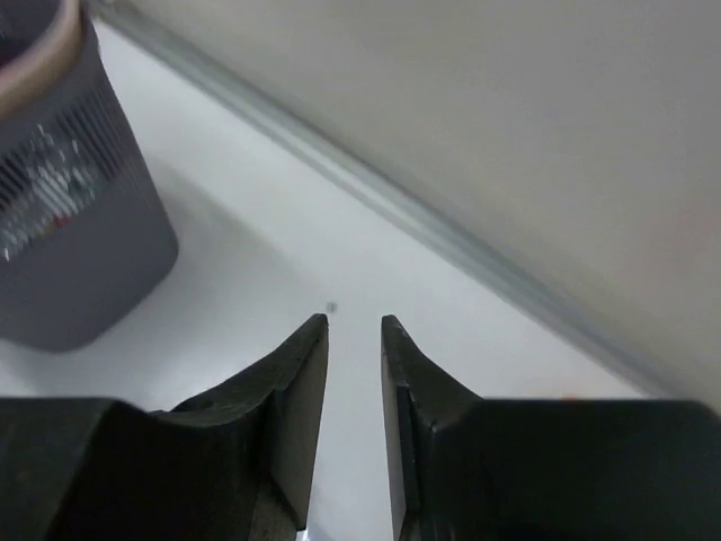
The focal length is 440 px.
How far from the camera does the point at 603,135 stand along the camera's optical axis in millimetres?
373

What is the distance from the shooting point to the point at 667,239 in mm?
407

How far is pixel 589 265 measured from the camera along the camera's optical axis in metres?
0.496

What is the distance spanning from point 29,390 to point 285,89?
0.475 m

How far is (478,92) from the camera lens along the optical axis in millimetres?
422

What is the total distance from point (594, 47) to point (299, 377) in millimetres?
348

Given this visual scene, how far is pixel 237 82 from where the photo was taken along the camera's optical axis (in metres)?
0.666

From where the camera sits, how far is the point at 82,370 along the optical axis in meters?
0.473

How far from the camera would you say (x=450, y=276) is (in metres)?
0.574

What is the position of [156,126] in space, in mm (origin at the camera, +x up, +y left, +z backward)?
(199, 305, -623)

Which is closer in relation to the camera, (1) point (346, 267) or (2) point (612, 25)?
(2) point (612, 25)

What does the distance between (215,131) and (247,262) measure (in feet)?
0.712

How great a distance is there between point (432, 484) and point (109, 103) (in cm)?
34.4

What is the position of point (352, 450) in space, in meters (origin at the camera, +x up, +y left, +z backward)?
(-0.195, 0.020, -0.470)

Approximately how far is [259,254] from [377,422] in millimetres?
248

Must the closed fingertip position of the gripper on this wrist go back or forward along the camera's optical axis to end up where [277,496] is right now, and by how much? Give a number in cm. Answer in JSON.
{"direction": "back", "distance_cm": 6.9}

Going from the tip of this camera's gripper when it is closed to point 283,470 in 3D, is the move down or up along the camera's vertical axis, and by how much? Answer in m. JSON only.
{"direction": "down", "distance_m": 0.020}

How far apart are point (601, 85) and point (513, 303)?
294 mm

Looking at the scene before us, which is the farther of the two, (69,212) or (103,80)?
(69,212)

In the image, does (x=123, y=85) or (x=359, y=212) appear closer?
(x=359, y=212)

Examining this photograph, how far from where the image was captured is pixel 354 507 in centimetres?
44.7

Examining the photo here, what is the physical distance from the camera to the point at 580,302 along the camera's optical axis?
553mm

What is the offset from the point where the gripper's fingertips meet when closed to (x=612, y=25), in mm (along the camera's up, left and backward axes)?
(190, -176, -159)

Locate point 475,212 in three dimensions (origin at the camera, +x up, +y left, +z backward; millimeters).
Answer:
(69, -132, -556)

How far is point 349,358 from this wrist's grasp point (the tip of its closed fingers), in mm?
374

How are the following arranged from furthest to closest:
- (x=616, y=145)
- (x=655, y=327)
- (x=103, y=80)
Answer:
(x=655, y=327), (x=616, y=145), (x=103, y=80)

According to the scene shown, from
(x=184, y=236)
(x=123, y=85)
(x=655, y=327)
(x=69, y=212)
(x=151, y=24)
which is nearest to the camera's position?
(x=69, y=212)
